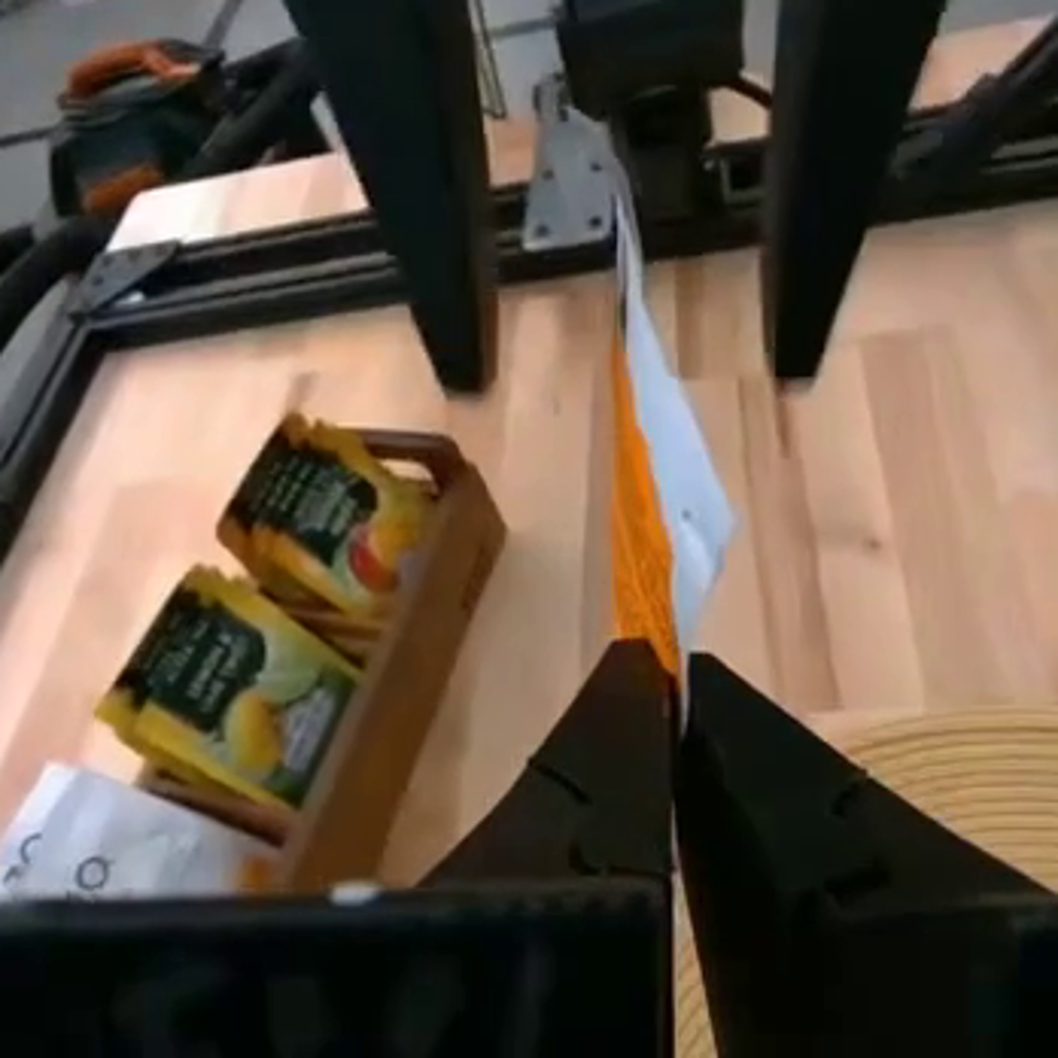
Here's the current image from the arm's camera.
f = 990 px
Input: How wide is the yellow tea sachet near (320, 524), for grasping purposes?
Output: about 0.070 m
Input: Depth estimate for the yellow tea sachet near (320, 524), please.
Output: about 0.392 m
